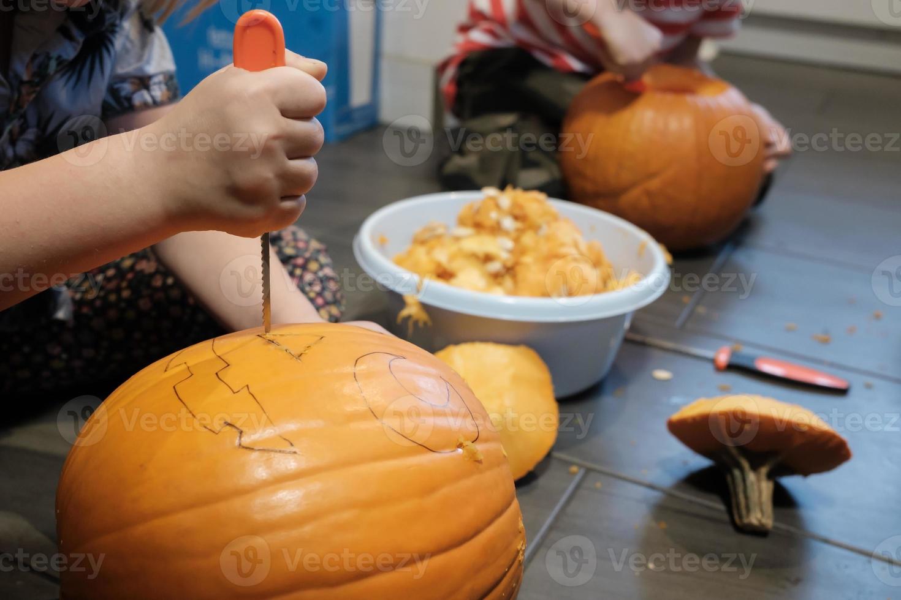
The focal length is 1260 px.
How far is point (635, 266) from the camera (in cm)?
126.0
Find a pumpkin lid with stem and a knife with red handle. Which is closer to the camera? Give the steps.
Pumpkin lid with stem: pixel (757, 448), depth ≈ 101.3 cm
Knife with red handle: pixel (751, 363), depth ≈ 124.1 cm
Compare the depths: 101.3 < 124.1
Closer: pumpkin lid with stem
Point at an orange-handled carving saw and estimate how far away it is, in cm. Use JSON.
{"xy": [260, 57], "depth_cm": 77.2}
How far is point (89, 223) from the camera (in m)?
0.79
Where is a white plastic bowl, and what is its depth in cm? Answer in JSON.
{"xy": [518, 318], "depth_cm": 109.4}
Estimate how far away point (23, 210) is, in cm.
78.9
